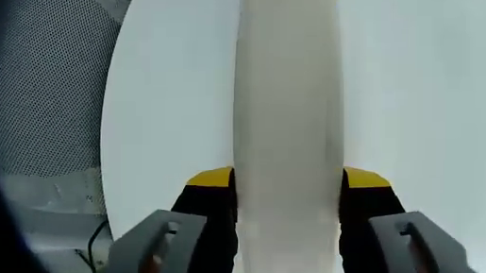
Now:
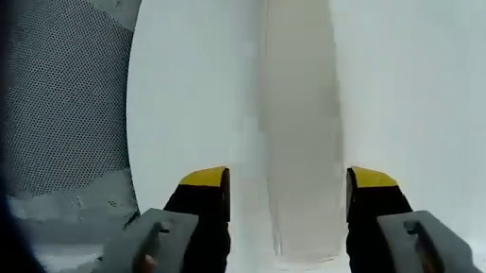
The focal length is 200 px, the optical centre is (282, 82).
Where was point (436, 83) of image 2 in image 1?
[443, 101]
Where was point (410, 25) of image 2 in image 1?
[417, 37]
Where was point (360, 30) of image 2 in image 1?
[363, 39]
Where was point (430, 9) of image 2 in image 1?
[437, 23]
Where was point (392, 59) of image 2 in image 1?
[397, 72]
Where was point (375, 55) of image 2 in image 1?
[378, 66]
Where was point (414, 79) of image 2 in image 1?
[420, 96]
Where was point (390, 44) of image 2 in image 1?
[395, 56]
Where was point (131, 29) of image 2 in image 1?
[119, 22]
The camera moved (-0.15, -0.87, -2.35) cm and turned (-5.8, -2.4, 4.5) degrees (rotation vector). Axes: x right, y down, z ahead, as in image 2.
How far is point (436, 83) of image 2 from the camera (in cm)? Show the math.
Match in image 1: (443, 101)
Lens distortion: too large to triangulate
Estimated depth ≈ 14.9 cm
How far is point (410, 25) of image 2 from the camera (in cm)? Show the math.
Match in image 1: (417, 37)
Lens distortion: too large to triangulate
Estimated depth ≈ 16.1 cm
